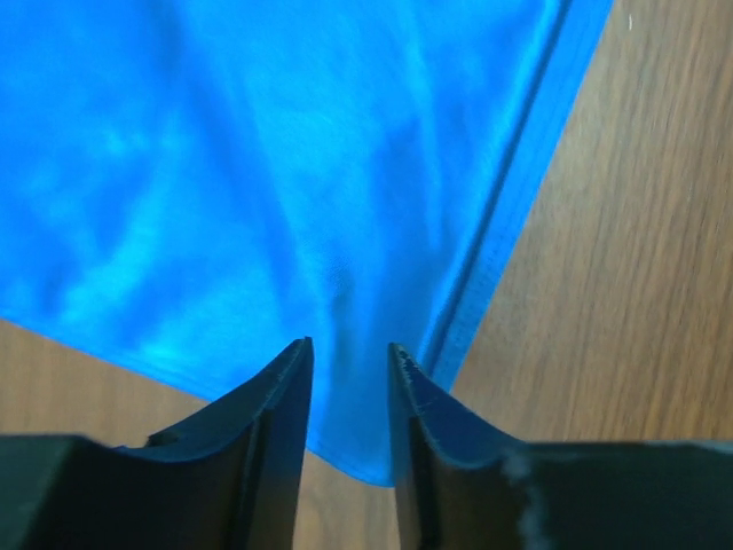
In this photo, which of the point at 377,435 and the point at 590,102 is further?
the point at 377,435

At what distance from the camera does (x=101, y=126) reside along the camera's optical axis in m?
0.181

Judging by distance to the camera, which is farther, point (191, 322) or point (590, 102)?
point (191, 322)

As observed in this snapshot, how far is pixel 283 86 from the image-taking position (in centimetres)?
17.2

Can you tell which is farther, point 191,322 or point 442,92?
point 191,322

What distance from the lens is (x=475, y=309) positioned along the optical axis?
0.585 feet

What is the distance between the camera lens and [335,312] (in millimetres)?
184

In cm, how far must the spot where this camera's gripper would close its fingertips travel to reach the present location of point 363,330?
3.6

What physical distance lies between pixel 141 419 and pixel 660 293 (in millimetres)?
230

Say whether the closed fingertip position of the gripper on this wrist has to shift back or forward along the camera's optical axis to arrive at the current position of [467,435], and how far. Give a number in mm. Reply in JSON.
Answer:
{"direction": "back", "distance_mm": 73}

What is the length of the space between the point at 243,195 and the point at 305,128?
37mm

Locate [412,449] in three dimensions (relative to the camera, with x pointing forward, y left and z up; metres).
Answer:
(0.067, -0.006, -0.026)

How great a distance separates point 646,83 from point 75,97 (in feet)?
0.730

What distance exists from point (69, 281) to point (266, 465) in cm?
16.7

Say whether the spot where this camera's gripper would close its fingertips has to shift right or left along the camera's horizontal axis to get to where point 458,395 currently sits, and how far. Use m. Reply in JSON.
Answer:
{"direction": "right", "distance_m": 0.044}

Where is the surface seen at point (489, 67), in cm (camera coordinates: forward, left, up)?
(16.3, -4.3, 7.8)

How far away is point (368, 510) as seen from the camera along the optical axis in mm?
201

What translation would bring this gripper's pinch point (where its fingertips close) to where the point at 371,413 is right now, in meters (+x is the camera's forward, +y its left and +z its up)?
(0.041, -0.007, -0.032)

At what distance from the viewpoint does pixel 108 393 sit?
0.671 feet

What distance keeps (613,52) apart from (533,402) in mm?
138

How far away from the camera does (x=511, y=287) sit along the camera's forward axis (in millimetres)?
178

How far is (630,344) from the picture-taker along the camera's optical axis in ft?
0.582

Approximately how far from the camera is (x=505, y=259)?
17.5 centimetres

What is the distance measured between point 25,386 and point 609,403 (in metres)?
0.263

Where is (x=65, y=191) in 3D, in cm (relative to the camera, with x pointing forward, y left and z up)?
(18.8, 13.1, 3.7)
